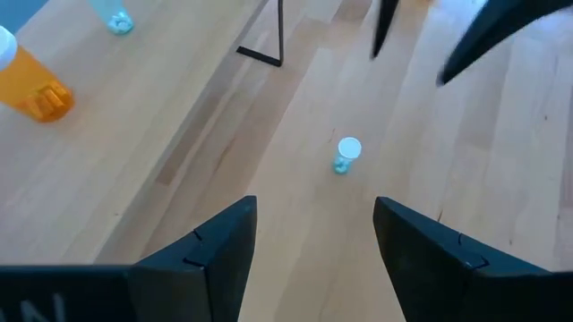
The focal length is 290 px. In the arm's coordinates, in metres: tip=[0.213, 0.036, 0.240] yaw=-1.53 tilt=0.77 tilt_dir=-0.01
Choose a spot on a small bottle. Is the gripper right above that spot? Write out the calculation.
Small bottle: at (349, 144)
Spot straight below the gripper: (290, 266)
Offset right in the picture ≈ 0.066 m
Offset up in the picture ≈ 0.127 m
Picture right, in the arm's axes = (cos(yaw), sin(yaw)) = (cos(-1.53), sin(-1.53)) = (0.041, -0.999)
Picture up, in the arm's axes = (-sin(yaw), cos(yaw)) = (0.999, 0.041)
Move = offset right × picture right + offset up × picture up = 0.066 × (0.041, -0.999) + 0.127 × (0.999, 0.041) = (0.130, -0.061) m
Target = tip + move = (0.213, 0.036) + (0.130, -0.061) = (0.343, -0.025) m
Distance to move = √(0.130² + (-0.061)²) = 0.144 m
Lined up (within 0.02 m)? 0.144 ≥ 0.02, so no
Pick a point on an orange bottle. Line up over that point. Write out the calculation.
Orange bottle: at (34, 93)
Spot straight below the gripper: (290, 266)
Offset right in the picture ≈ -0.208 m
Offset up in the picture ≈ 0.117 m
Picture right, in the arm's axes = (cos(yaw), sin(yaw)) = (cos(-1.53), sin(-1.53)) = (0.041, -0.999)
Picture up, in the arm's axes = (-sin(yaw), cos(yaw)) = (0.999, 0.041)
Move = offset right × picture right + offset up × picture up = -0.208 × (0.041, -0.999) + 0.117 × (0.999, 0.041) = (0.108, 0.213) m
Target = tip + move = (0.213, 0.036) + (0.108, 0.213) = (0.321, 0.249) m
Distance to move = √(0.108² + 0.213²) = 0.239 m
Already lined up (within 0.02 m)? 0.239 ≥ 0.02, so no
